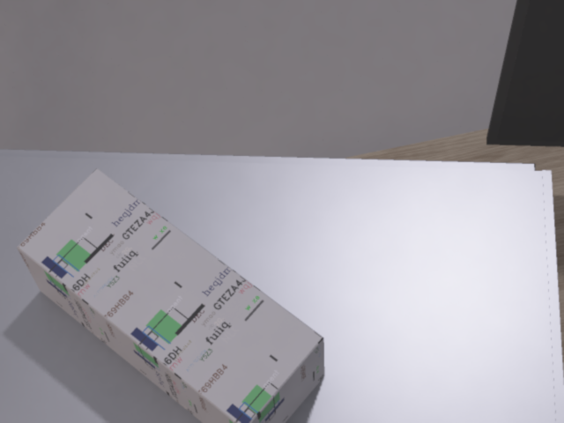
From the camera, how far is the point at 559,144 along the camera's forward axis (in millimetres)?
1182

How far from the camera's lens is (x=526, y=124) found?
1.152 m

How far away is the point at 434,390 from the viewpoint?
0.817 m

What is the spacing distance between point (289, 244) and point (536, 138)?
1.314ft

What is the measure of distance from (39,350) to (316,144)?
1529 mm

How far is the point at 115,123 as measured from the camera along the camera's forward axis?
2.375 metres

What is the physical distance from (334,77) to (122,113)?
0.435 metres

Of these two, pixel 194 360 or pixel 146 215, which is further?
pixel 146 215

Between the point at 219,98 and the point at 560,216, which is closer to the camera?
the point at 560,216

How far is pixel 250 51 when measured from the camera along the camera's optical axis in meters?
2.444

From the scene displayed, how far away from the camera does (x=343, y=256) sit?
2.845ft

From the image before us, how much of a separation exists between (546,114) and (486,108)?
123.9 cm

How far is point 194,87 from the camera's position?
240.8 centimetres

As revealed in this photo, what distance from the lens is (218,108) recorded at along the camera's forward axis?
238.2 cm

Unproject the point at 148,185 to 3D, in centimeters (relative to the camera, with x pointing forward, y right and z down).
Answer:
(90.1, -10.1, -2.0)

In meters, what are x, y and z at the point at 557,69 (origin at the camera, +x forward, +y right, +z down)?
(1.067, 0.248, -0.128)

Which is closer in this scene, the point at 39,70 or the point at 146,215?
the point at 146,215
